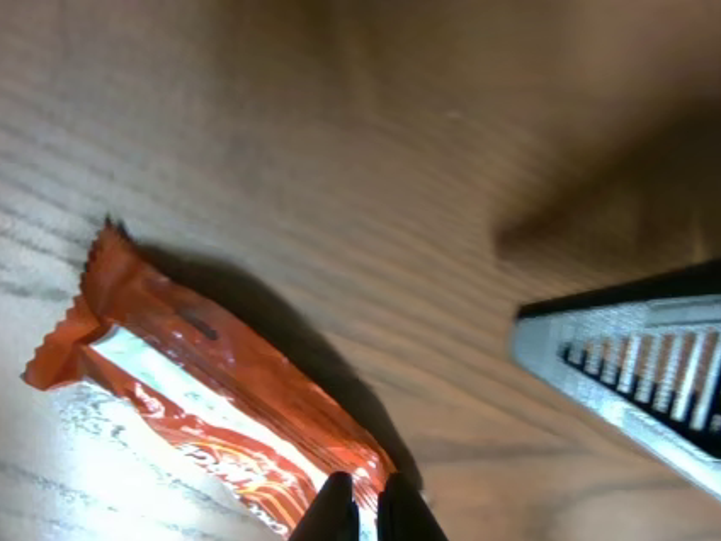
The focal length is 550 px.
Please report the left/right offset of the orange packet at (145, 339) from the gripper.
About 2.3 in left.

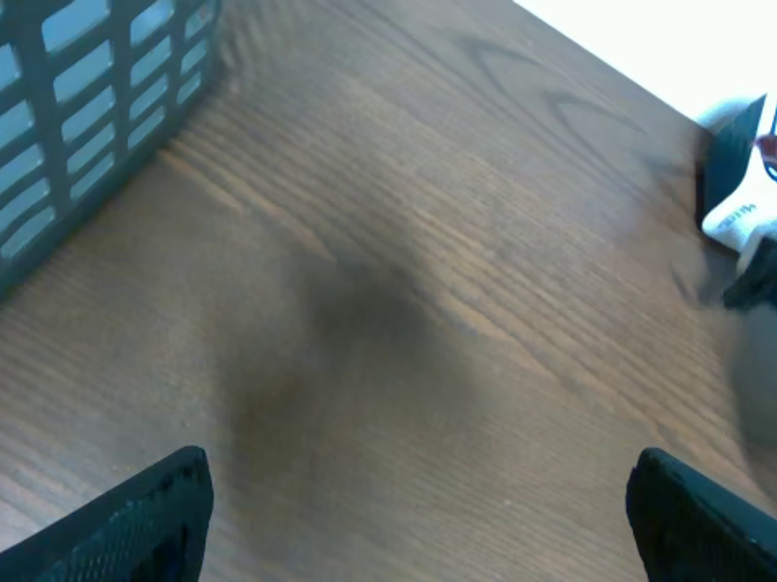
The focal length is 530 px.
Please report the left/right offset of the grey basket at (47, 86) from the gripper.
About 4.5 in left.

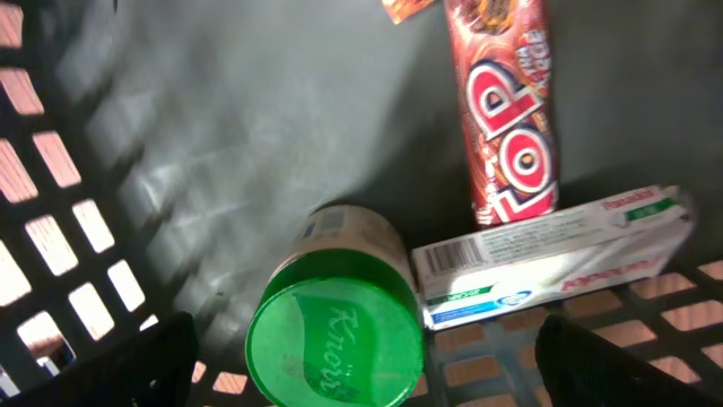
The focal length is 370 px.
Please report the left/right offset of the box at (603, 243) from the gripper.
About 4.4 in right.

